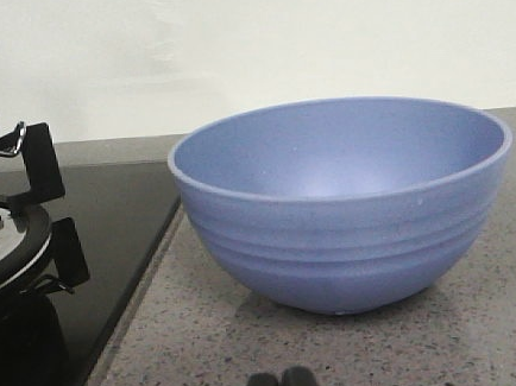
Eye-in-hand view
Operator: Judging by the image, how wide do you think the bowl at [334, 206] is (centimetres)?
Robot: 12.2
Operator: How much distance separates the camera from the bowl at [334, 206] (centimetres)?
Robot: 19.7
